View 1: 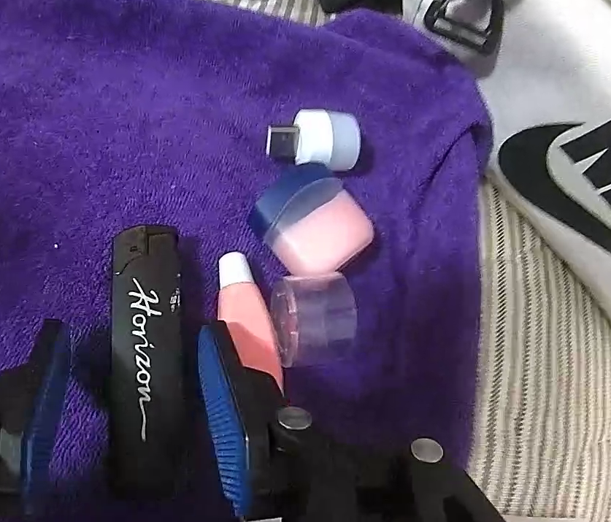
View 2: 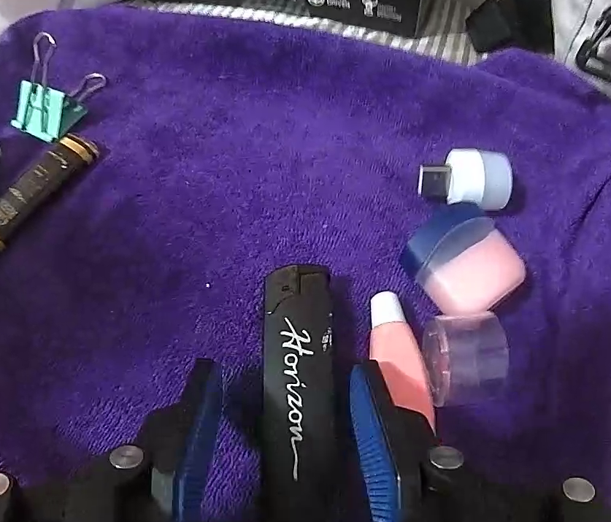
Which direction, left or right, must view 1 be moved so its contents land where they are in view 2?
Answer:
right
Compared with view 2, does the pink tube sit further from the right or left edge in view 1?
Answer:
right
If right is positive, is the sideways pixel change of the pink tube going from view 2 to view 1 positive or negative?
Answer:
negative
